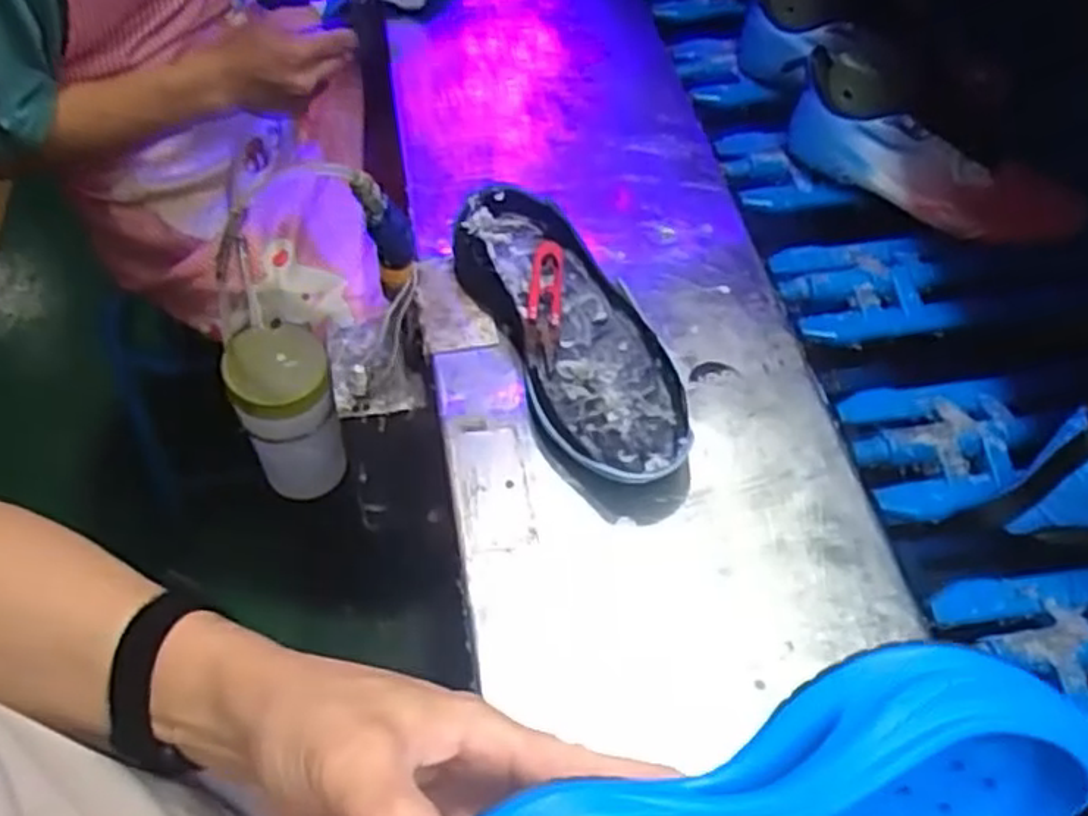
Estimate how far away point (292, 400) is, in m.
0.662
